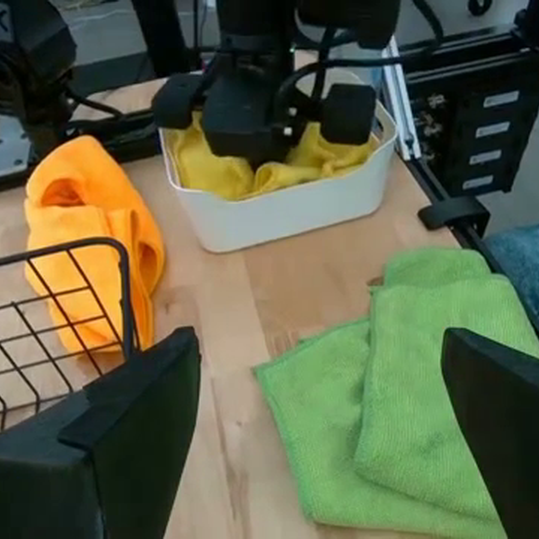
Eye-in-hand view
1. Report the depth value at the white bin at pixel column 297, row 210. Roughly is fine.
The camera depth at the white bin at pixel column 297, row 210 is 419 mm.
